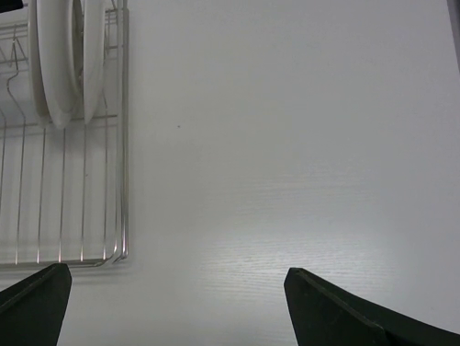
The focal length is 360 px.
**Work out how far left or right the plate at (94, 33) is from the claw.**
left by 0.085 metres

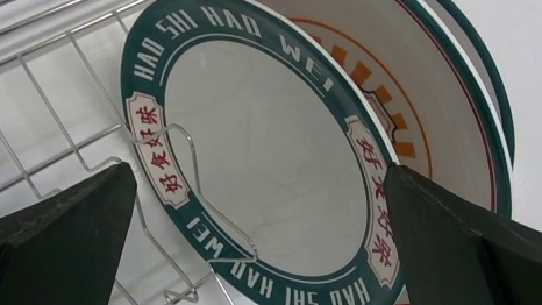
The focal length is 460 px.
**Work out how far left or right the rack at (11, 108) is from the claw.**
left by 0.152 metres

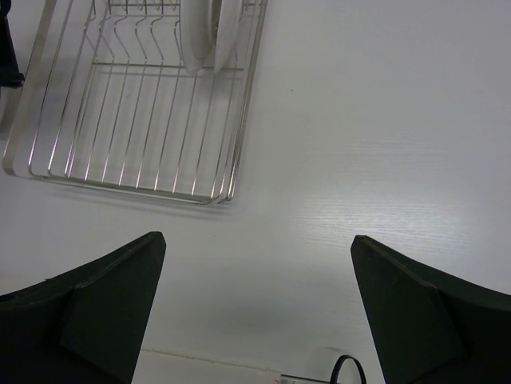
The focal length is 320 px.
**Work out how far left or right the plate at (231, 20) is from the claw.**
left by 0.027 metres

